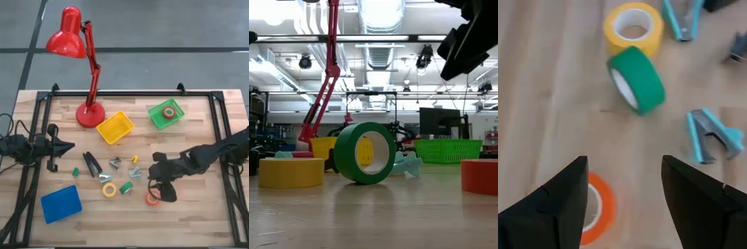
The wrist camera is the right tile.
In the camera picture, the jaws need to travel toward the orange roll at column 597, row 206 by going down.
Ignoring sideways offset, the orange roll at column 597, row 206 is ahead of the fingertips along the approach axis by 3 inches.
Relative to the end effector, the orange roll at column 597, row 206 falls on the left.
